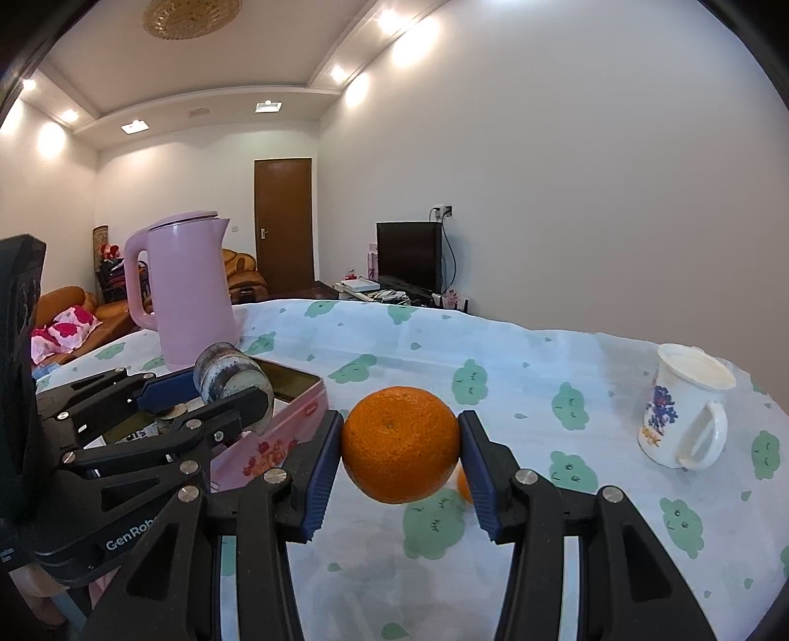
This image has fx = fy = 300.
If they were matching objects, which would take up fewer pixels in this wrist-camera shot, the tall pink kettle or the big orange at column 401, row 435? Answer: the tall pink kettle
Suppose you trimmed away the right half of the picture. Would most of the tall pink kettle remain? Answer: yes
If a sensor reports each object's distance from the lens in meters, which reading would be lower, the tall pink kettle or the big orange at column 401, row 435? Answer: the big orange
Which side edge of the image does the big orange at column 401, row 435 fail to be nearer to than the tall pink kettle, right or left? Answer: left
